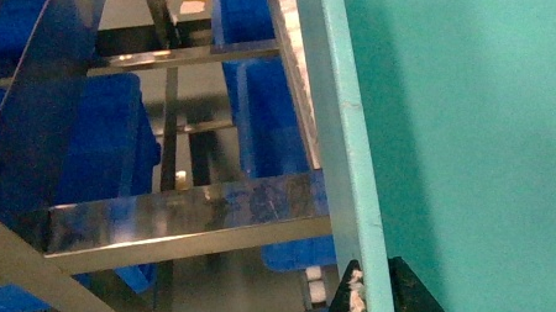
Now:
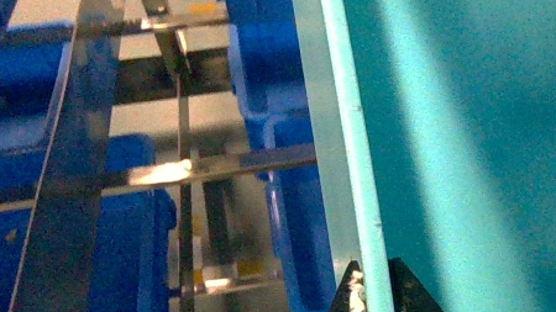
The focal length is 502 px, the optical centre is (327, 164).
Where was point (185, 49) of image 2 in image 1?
[175, 21]
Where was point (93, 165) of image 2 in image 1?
[81, 53]
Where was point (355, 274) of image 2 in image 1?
on the gripper
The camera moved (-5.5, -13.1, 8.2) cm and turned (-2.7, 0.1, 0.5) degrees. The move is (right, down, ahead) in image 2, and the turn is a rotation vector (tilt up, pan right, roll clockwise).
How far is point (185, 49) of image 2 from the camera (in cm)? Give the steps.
In image 1: (175, 21)
Lens distortion: small
With the camera's turn undone = (175, 21) rotated by (2.7, -0.1, -0.5) degrees = (170, -4)
Parallax in y = -4 - 49 = -53 px
Pixels from centre = -4 - 164 = -168 px
Depth = (focal length * move down - pixels from centre * move ahead) / parallax = (502 * (-13.1) - (-168) * 8.2) / (-53) = (-6576.2 - (-1377.6)) / (-53) = -5198.6 / (-53) = 98.1 cm
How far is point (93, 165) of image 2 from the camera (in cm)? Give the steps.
In image 1: (81, 53)
Lens distortion: small
With the camera's turn undone = (81, 53) rotated by (2.7, -0.1, -0.5) degrees = (76, 30)
Parallax in y = 30 - 165 = -135 px
Pixels from centre = 30 - 164 = -134 px
Depth = (focal length * move down - pixels from centre * move ahead) / parallax = (502 * (-13.1) - (-134) * 8.2) / (-135) = (-6576.2 - (-1098.8)) / (-135) = -5477.4 / (-135) = 40.6 cm
